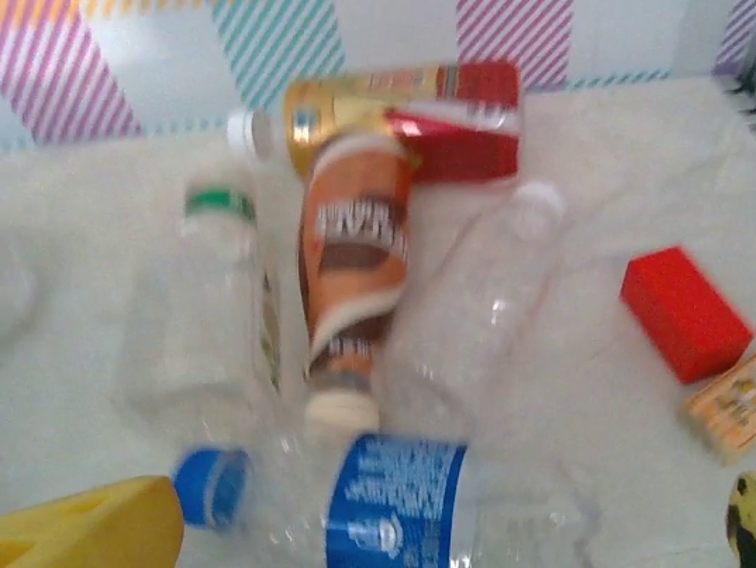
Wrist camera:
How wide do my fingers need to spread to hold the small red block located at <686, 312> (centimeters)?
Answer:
Probably around 3.8 cm.
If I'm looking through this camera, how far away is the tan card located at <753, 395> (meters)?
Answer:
The depth is 0.240 m.
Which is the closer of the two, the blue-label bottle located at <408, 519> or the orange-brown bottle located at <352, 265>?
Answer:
Closer: the blue-label bottle
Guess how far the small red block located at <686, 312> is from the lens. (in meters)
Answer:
0.253 m from the camera.
